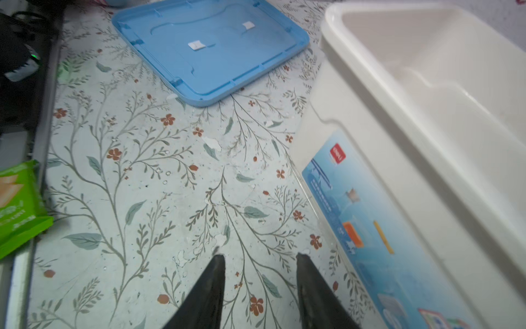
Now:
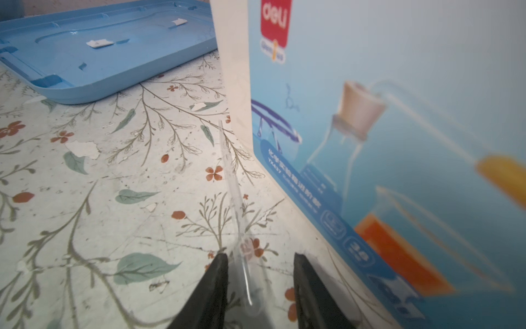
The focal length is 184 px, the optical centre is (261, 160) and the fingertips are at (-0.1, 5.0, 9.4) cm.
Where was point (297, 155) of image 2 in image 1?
[328, 191]
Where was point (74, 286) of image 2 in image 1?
[229, 214]
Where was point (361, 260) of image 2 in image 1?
[341, 233]
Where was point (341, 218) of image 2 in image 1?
[339, 215]
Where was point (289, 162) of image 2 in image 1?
[322, 190]
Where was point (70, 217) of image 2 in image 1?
[218, 183]
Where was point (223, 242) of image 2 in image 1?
[286, 210]
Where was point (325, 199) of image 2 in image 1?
[333, 210]
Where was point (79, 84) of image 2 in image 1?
[197, 91]
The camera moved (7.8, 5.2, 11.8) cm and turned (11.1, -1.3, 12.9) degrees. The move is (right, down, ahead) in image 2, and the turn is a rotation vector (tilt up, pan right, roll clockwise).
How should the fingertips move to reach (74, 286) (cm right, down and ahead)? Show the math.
Match in image 1: (229, 214)
Lens distortion: small
Without the rotation = (229, 214) rotated by (-11.1, 1.3, -12.9) degrees = (249, 261)
Disparity in x = 249 - 74 = 175 px
Pixels from centre = 249 - 261 = -12 px
Depth = (focal length * move right - pixels from centre * move ahead) / disparity = (184 * 7.8 - (-12) * 11.8) / 175 = (1435.2 - (-141.6)) / 175 = 1576.8 / 175 = 9.0 cm
Right of the camera ~ -9.2 cm
Down from the camera ~ 5.8 cm
Offset = (right, down, depth) - fingertips = (-9.2, 5.8, 9.0) - (-0.1, 5.0, 9.4) = (-9.1, 0.8, -0.4) cm
Between the fingers? no
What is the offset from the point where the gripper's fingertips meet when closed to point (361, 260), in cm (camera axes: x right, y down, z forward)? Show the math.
Match in image 1: (341, 233)
Lens distortion: small, but non-square pixels can throw off triangulation
Estimated depth ~ 7.8 cm
Right of the camera ~ 4.3 cm
Down from the camera ~ 4.0 cm
Offset = (right, down, depth) - fingertips = (4.3, 4.0, 7.8) - (-0.1, 5.0, 9.4) = (4.4, -1.0, -1.6) cm
Between the fingers? maybe
